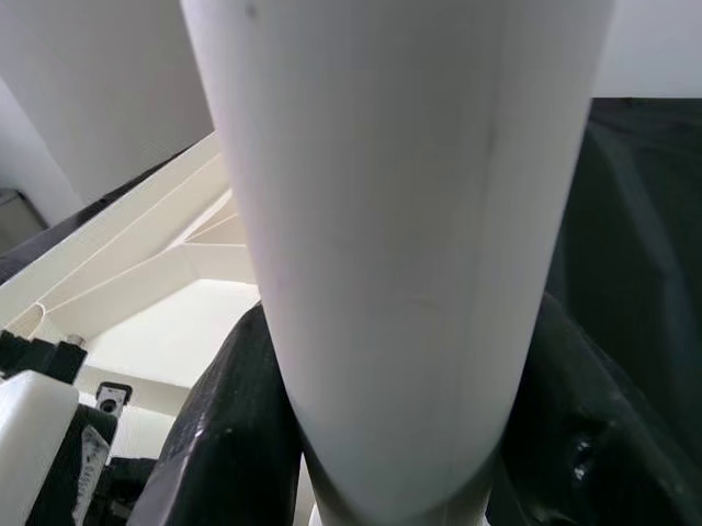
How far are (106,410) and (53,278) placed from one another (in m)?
0.235

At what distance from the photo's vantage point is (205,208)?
42.7 cm

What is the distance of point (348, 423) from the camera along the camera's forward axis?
58 millimetres

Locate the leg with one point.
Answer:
(407, 220)

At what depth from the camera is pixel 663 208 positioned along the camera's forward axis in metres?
0.315

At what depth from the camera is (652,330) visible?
22.6 centimetres

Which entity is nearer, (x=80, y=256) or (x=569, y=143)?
(x=569, y=143)

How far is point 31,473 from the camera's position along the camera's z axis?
0.127 meters

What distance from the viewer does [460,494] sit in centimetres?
6.4

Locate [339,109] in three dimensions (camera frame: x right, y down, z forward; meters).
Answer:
(-0.001, -0.015, 0.046)

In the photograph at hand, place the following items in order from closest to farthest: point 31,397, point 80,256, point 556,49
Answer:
point 556,49, point 31,397, point 80,256

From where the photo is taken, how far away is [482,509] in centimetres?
7.2

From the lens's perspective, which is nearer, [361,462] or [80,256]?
[361,462]

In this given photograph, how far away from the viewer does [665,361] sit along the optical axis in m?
0.210

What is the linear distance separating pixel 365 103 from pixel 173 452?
0.049m

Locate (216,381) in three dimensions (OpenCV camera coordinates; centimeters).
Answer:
(-1.9, 1.7, 6.1)

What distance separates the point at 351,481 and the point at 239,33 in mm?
59

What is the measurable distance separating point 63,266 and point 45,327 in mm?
77
